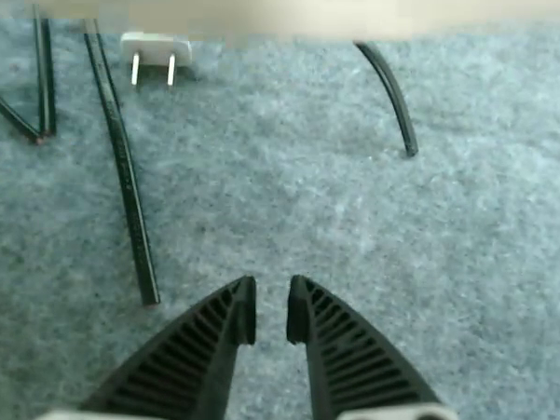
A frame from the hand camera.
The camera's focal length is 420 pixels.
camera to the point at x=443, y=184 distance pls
16.3 centimeters
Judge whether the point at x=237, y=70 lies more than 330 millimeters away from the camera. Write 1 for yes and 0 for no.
0
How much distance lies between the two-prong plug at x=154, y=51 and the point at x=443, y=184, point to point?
11.9 centimeters
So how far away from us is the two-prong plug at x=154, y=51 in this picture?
15.3 centimeters
